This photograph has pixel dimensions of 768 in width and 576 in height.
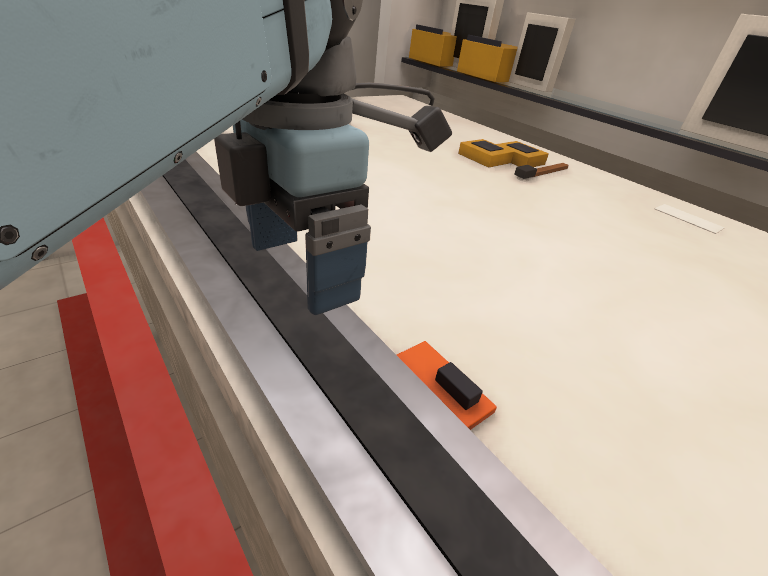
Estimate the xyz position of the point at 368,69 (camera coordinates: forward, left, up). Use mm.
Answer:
(2418, 94, 1322)

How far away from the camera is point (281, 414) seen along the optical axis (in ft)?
1.275

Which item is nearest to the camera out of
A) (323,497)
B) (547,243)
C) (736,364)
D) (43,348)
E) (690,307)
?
(323,497)

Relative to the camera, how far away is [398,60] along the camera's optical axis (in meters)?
1.986

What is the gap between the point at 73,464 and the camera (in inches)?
46.32

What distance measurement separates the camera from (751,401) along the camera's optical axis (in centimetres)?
49.9

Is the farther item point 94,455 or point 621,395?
point 94,455

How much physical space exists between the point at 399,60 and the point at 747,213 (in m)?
1.626

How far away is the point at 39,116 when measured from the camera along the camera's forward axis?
8.3 centimetres

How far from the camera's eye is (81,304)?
169.6 centimetres

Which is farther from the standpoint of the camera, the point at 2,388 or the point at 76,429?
the point at 2,388

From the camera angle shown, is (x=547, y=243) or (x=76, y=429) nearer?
(x=547, y=243)

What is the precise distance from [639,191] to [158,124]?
49.35 inches

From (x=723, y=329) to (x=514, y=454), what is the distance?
1.499 ft

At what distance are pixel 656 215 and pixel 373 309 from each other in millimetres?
805

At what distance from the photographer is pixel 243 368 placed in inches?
17.92

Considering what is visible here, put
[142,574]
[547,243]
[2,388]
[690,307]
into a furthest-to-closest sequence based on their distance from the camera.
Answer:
[2,388] → [142,574] → [547,243] → [690,307]

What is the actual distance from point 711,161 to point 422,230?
119.2 centimetres

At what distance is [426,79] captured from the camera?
7.053 feet

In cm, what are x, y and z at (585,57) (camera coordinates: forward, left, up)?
(153.2, -77.3, 88.4)

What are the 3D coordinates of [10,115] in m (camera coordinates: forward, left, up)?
(0.078, 0.073, 0.034)

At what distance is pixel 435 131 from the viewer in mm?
286

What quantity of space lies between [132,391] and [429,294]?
0.394m
